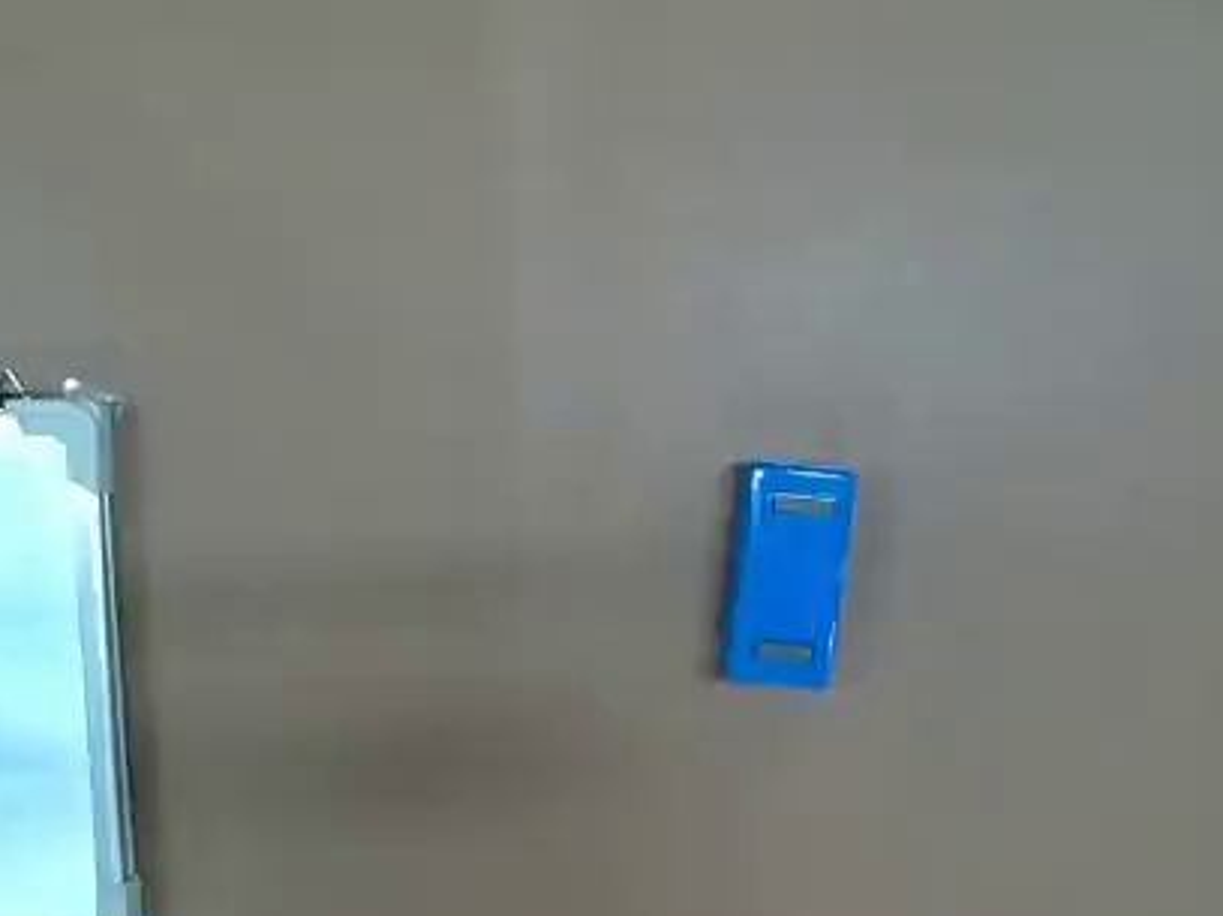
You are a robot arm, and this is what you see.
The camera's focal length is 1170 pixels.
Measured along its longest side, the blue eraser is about 10.5 centimeters.
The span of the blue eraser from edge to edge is 5.5 centimeters.
